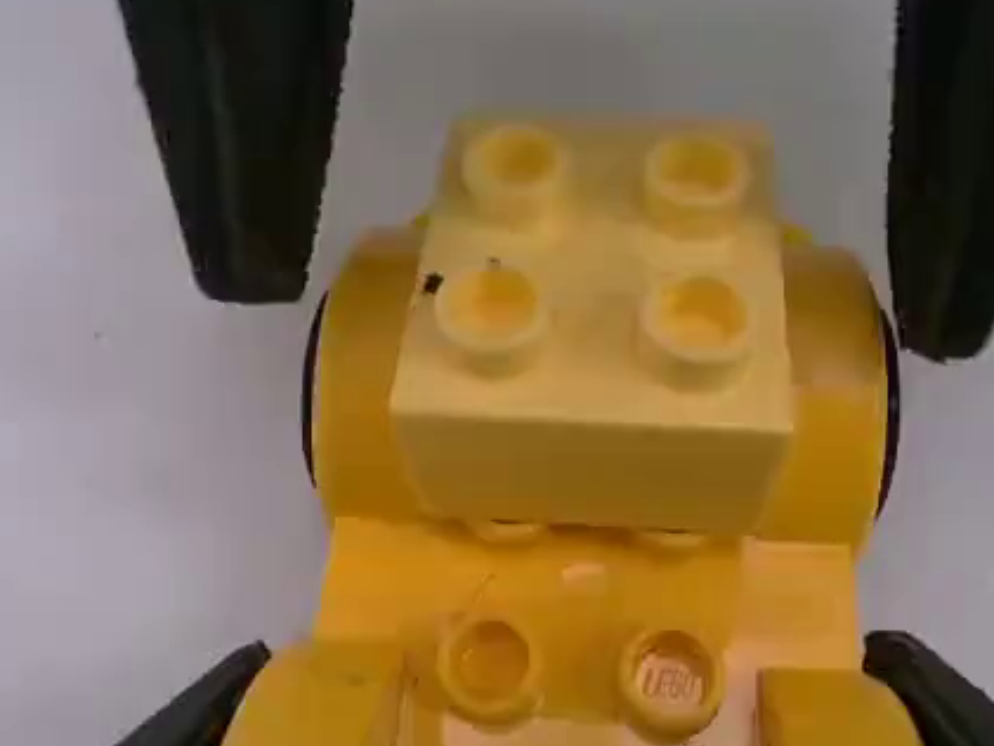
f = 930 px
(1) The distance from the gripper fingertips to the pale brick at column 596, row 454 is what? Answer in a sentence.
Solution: The Euclidean distance from the gripper fingertips to the pale brick at column 596, row 454 is 32 millimetres.
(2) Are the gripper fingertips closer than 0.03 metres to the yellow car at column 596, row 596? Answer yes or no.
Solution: yes
